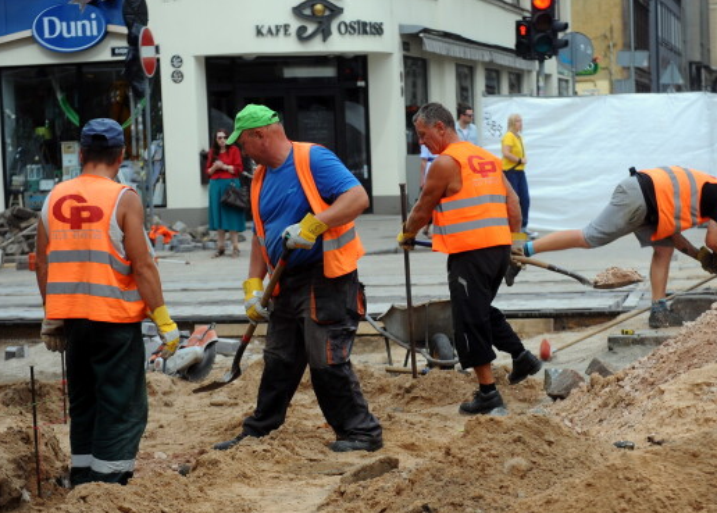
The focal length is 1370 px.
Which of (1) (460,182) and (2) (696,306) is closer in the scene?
(1) (460,182)

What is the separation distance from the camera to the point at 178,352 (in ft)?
31.3

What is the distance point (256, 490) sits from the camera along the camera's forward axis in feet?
21.6

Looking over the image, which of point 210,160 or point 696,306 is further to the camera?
point 210,160

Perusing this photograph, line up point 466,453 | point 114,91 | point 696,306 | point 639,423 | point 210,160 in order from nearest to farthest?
point 466,453 → point 639,423 → point 696,306 → point 210,160 → point 114,91

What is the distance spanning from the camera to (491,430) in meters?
5.97

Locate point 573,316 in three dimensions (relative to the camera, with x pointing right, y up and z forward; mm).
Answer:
(1805, -502, 11502)

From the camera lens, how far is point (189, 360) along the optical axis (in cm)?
899

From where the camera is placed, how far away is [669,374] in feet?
25.3

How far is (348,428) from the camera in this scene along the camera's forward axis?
7.33m

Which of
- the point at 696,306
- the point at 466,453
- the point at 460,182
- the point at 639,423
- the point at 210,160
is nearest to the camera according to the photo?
the point at 466,453

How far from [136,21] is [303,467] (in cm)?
1244

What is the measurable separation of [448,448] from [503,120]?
15585mm

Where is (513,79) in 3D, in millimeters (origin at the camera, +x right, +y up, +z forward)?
(4035, 4596, 35570)

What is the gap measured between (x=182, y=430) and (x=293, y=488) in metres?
2.10

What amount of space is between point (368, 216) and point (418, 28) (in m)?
3.70

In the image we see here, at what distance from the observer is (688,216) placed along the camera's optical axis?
1037 cm

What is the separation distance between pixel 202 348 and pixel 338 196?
7.91ft

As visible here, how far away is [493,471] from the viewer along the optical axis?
5.58m

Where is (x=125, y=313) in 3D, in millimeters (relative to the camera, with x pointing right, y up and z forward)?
(-1064, -260, 6245)

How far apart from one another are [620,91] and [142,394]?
4216cm

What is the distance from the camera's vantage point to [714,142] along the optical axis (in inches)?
845
